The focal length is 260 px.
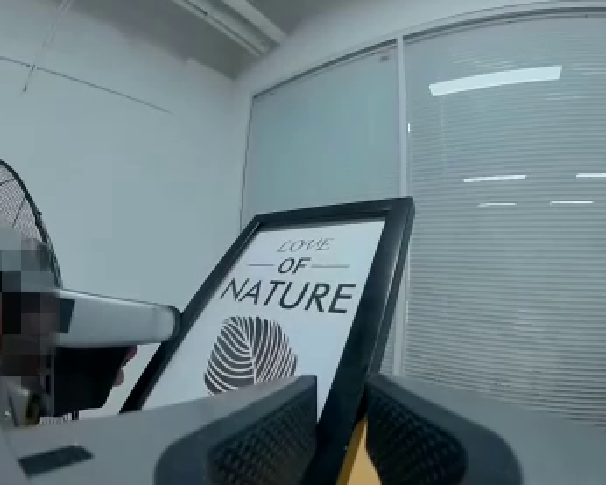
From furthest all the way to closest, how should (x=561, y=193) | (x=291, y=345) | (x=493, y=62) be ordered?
(x=493, y=62)
(x=561, y=193)
(x=291, y=345)

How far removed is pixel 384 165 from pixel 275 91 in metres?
1.042

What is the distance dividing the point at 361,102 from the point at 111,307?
1.434 metres

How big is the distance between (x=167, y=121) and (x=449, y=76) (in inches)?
66.03

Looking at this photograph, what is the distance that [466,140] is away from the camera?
934mm

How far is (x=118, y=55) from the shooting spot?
131.6 centimetres

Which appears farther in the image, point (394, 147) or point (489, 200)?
point (394, 147)

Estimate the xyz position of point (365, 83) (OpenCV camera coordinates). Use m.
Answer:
(0.315, -0.859, 1.266)

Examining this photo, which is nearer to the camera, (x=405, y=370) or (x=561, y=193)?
(x=561, y=193)

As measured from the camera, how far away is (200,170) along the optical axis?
5.810 feet

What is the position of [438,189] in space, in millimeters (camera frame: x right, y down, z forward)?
(563, -223, 1003)

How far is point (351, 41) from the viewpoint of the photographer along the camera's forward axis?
1.333 metres

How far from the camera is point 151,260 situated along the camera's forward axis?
4.955ft

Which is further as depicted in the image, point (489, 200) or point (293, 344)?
point (489, 200)

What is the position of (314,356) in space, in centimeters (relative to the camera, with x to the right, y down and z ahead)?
(0.5, 5.4, 12.0)

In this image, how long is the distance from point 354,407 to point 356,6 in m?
2.026

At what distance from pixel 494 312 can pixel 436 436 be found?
1054 mm

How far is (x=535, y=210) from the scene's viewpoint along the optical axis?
75.7 centimetres

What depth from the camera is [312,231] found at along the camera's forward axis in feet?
0.560

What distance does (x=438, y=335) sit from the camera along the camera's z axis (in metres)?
0.962

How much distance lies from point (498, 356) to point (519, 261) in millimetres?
376

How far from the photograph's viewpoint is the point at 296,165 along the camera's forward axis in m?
1.517

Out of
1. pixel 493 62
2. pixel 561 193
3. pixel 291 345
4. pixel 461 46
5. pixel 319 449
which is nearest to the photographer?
pixel 319 449
